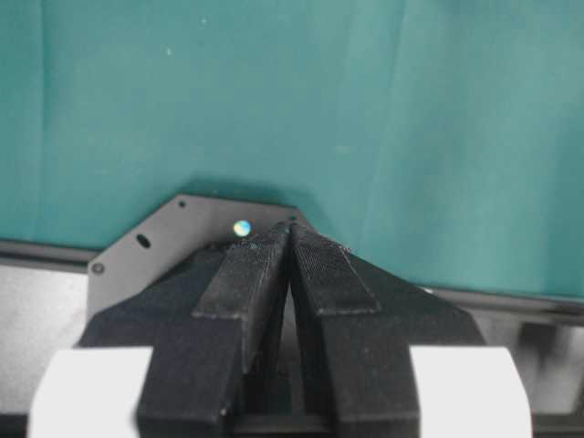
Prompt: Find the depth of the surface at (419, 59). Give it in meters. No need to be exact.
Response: 0.40

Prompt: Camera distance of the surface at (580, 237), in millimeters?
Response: 446

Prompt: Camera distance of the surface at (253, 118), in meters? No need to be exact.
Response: 0.41

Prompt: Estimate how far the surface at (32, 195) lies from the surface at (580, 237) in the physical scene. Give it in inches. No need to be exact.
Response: 16

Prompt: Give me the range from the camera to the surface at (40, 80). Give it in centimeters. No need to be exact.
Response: 39

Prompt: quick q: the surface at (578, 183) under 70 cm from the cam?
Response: yes

